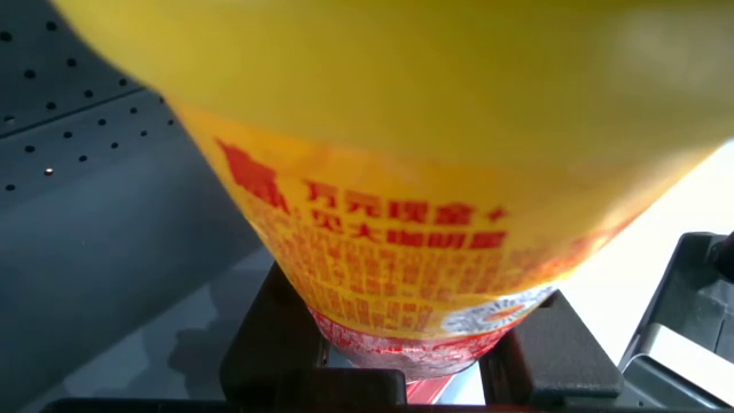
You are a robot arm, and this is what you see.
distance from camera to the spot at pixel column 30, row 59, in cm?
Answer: roughly 24.7 centimetres
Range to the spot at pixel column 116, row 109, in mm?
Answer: roughly 301 millimetres
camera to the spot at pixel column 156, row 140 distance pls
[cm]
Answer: roughly 33.3 centimetres
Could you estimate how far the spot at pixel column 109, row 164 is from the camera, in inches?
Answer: roughly 12.4 inches
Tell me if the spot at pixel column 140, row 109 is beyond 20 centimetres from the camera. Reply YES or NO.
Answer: YES
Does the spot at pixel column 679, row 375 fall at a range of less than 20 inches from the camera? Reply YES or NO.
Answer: YES
